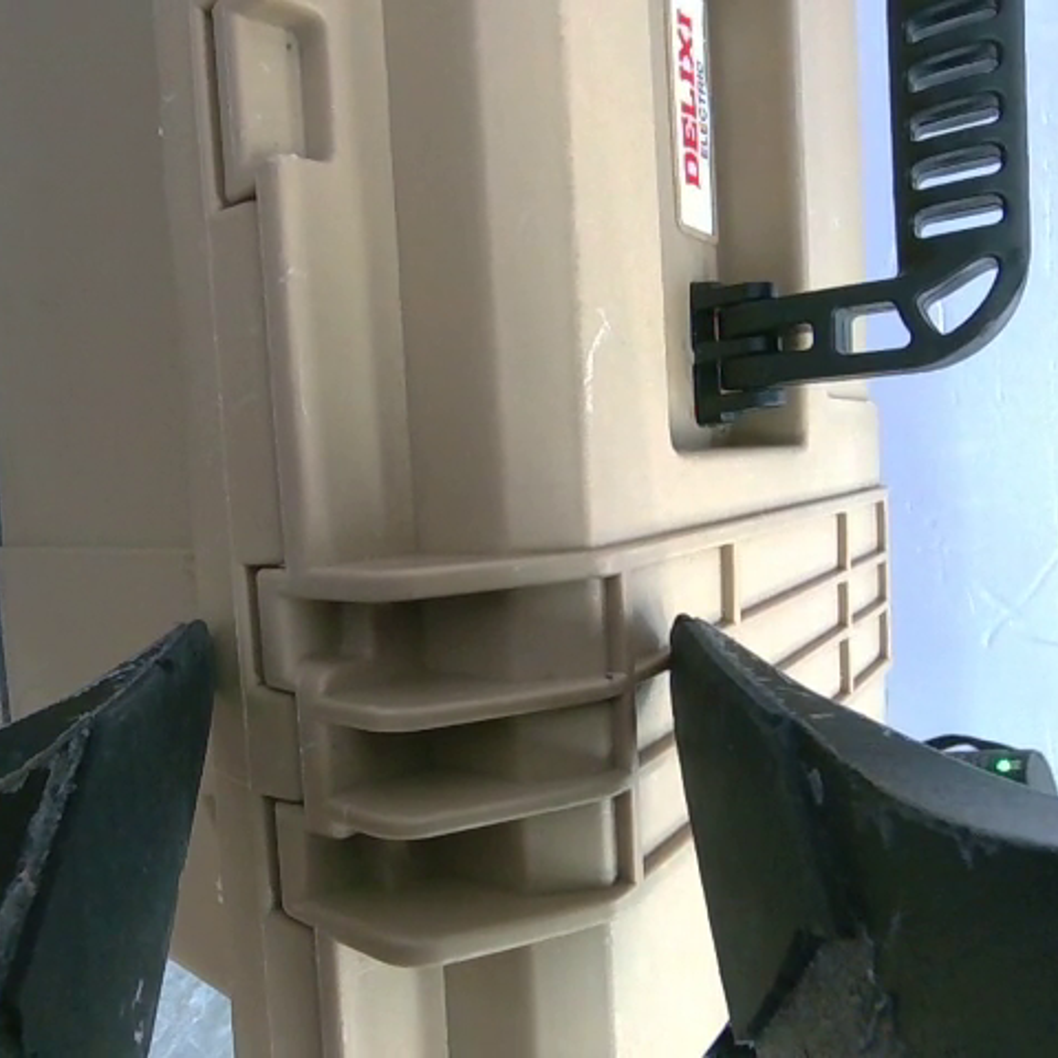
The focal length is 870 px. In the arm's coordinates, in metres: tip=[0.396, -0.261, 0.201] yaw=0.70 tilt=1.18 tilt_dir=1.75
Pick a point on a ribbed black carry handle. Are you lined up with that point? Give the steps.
Ribbed black carry handle: at (955, 49)
Where the gripper would land, going straight down: (444, 645)
Error right in the picture: about 0.079 m
Error up in the picture: about 0.118 m
Picture right, in the arm's axes = (cos(yaw), sin(yaw)) = (cos(0.70), sin(0.70)) = (0.765, 0.644)
Picture up, in the arm's axes = (-sin(yaw), cos(yaw)) = (-0.644, 0.765)
Move = error right * picture right + error up * picture up = 0.079 * (0.765, 0.644) + 0.118 * (-0.644, 0.765) = (-0.016, 0.141) m
New position = tip + move = (0.396, -0.261) + (-0.016, 0.141) = (0.380, -0.120) m
Length of the move = sqrt((-0.016)^2 + 0.141^2) = 0.142 m
Lined up (within 0.02 m)? 0.142 >= 0.02, so no
